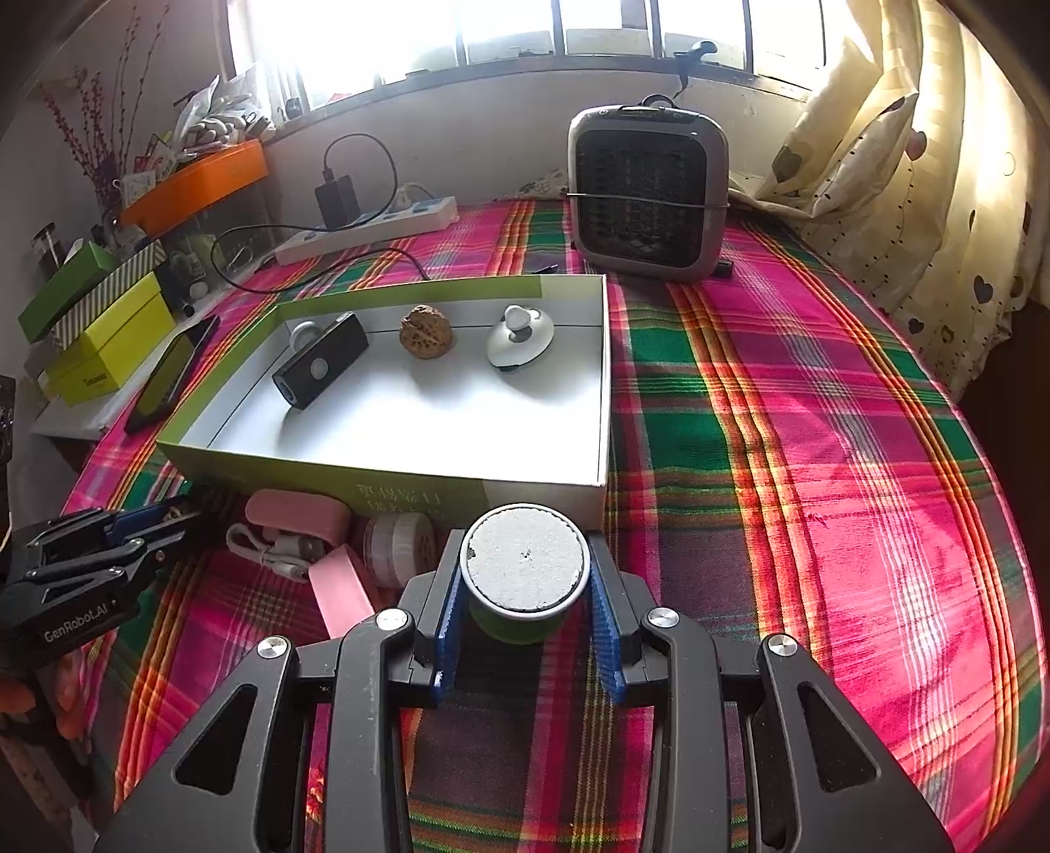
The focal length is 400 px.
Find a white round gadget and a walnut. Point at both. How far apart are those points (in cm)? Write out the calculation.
White round gadget: at (523, 332), depth ≈ 20.3 cm
Walnut: at (424, 336), depth ≈ 21.5 cm
Gap in the image plane ≈ 5.5 cm
Depth gap = 21.5 - 20.3 = 1.2 cm
Straight-line distance = √(gap in the image plane² + depth gap²) = √(5.5² + 1.2²) = 5.6 cm
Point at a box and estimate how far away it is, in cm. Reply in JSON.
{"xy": [450, 436], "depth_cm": 18.6}
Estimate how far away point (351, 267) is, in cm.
37.7
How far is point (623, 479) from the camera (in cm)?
16.1
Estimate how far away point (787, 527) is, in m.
0.134
